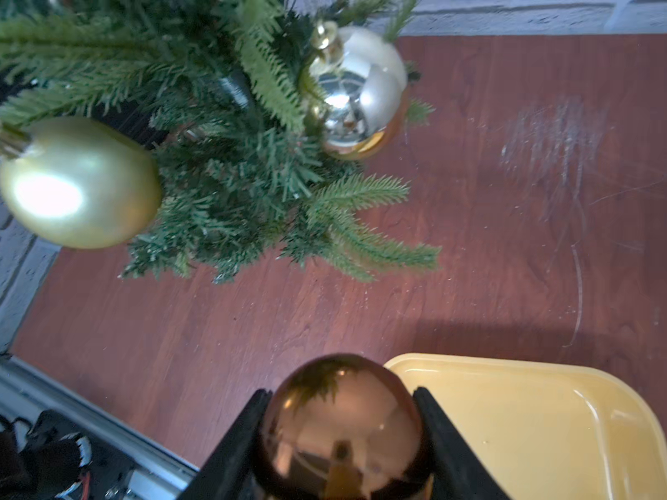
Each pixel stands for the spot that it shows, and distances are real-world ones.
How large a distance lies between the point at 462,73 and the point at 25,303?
879 millimetres

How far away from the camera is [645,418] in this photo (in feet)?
0.758

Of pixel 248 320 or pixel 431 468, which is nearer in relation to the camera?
pixel 431 468

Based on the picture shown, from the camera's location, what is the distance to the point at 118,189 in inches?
5.24

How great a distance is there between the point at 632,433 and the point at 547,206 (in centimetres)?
23.2

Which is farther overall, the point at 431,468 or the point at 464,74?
the point at 464,74

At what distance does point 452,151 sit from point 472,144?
1.17 inches

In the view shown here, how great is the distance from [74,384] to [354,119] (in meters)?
0.606

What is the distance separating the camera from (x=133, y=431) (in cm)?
42.4

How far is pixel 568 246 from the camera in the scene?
331 mm

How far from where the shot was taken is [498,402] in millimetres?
311

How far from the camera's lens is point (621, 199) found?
0.328m

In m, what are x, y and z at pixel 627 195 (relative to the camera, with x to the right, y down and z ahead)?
(0.360, -0.062, 0.328)

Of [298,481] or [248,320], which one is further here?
[248,320]

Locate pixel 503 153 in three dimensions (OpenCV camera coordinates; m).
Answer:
(0.240, -0.127, 0.383)

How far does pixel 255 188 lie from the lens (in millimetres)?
173

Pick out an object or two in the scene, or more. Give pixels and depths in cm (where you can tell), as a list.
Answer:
- bronze bauble (339, 438)
- yellow tray (520, 424): 30.0 cm

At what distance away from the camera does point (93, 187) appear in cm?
12.7
